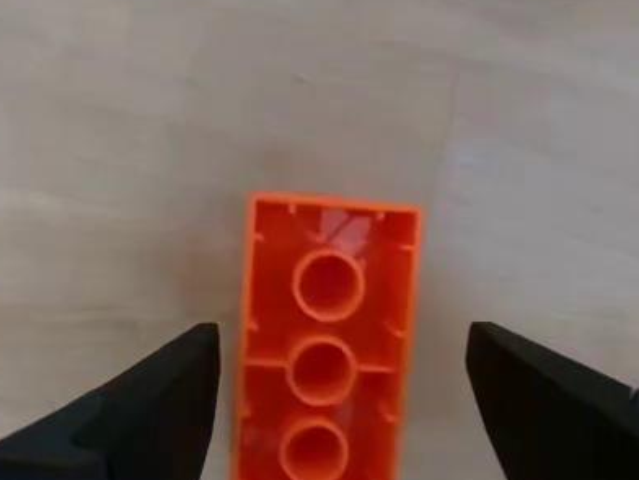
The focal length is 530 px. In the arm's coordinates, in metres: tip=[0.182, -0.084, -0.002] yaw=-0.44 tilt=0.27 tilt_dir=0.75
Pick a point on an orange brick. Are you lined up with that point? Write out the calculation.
Orange brick: pixel (328, 384)
Where the gripper would land: (343, 342)
Offset right in the picture ≈ -0.006 m
Offset up in the picture ≈ -0.002 m
Picture right, in the arm's axes = (cos(yaw), sin(yaw)) = (cos(-0.44), sin(-0.44)) = (0.905, -0.426)
Picture up, in the arm's axes = (-sin(yaw), cos(yaw)) = (0.426, 0.905)
Move = offset right × picture right + offset up × picture up = -0.006 × (0.905, -0.426) + (-0.002) × (0.426, 0.905) = (-0.006, 0.001) m
Target = tip + move = (0.182, -0.084) + (-0.006, 0.001) = (0.176, -0.083) m
Length of the move = √((-0.006)² + 0.001²) = 0.006 m
Lined up (within 0.02 m)? 0.006 < 0.02, so yes
